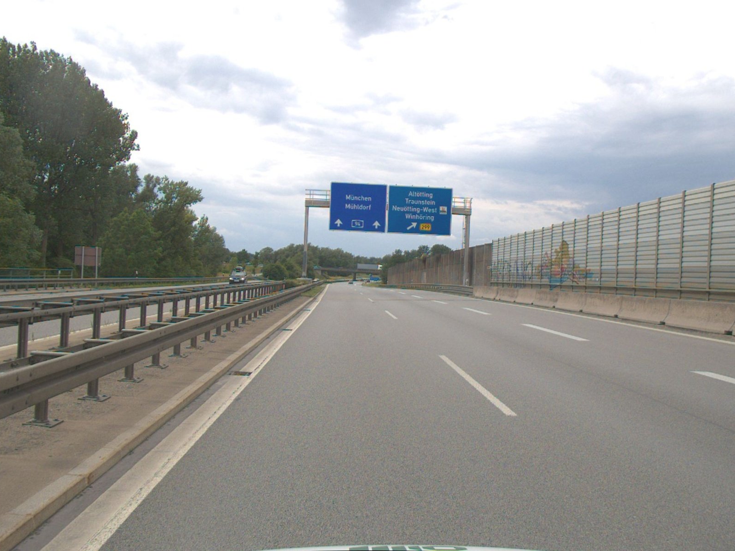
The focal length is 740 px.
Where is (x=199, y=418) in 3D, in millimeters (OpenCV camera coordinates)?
(-1806, 1466, 7984)

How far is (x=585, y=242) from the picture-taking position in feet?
119

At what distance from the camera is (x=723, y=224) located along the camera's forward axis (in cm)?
2301

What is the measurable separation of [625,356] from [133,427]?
34.9ft

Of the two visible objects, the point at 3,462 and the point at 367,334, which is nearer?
the point at 3,462

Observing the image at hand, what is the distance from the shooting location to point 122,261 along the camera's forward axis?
7429 cm

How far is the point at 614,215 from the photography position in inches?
1269

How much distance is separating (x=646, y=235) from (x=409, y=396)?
22097 millimetres

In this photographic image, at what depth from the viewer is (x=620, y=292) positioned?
1230 inches

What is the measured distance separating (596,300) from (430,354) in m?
17.5

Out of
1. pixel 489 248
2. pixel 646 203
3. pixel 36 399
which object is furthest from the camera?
pixel 489 248

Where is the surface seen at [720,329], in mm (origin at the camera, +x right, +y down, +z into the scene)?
(9475, 1389, 19895)

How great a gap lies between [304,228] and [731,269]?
49046 mm

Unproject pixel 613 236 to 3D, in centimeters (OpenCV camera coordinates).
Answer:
(1073, -161, 3241)

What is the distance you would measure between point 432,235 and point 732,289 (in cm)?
4707

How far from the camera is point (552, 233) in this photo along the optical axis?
41611mm

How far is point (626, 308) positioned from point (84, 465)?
24276mm

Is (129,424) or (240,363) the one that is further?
(240,363)

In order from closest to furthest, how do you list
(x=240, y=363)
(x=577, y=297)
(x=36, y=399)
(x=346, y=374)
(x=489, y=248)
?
(x=36, y=399)
(x=346, y=374)
(x=240, y=363)
(x=577, y=297)
(x=489, y=248)

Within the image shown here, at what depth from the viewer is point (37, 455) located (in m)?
5.76

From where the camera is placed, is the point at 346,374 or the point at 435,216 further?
the point at 435,216

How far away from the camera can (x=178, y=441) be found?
691 centimetres

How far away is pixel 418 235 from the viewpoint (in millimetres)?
68972
